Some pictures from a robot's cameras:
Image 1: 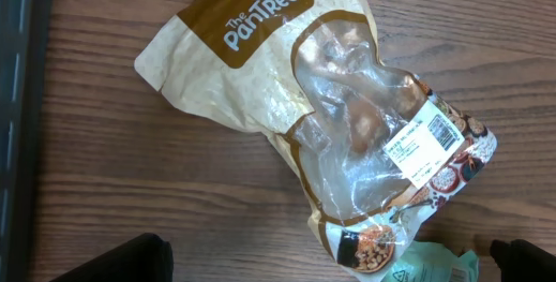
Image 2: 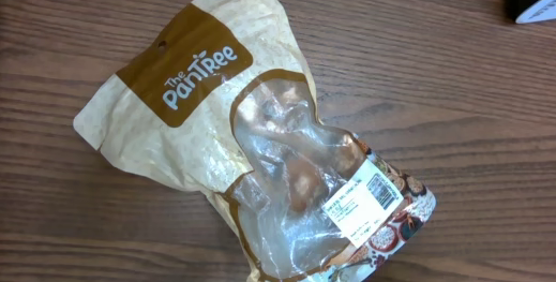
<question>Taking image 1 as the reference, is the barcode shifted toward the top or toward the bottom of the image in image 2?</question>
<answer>Toward the bottom.</answer>
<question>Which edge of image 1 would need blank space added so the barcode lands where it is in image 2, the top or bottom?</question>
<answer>Top.</answer>
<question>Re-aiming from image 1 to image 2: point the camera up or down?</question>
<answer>Up.</answer>
